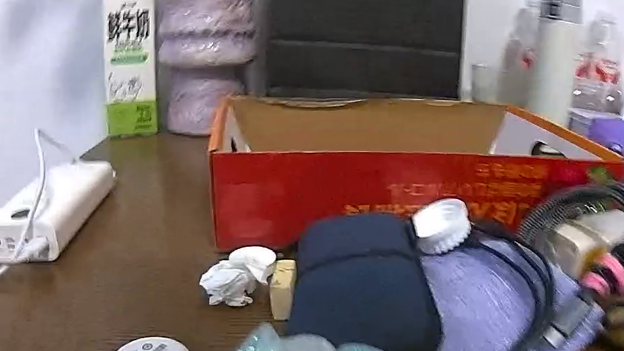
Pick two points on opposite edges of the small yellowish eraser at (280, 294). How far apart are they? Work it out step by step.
Real size: about 3.4 cm
Edge pixels: (276, 319), (286, 259)
Size in pixels = sqrt((286 - 276)^2 + (319 - 259)^2) = 61 px
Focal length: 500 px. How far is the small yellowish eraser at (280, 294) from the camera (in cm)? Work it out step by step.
Distance = focal length * real size / size in pixels = 500 * 3.4 / 61 = 27.9 cm
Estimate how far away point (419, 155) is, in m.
0.33
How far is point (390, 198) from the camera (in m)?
0.34
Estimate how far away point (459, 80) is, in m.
0.62
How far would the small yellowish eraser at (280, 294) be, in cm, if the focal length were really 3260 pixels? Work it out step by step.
Distance = focal length * real size / size in pixels = 3260 * 3.4 / 61 = 181.7 cm
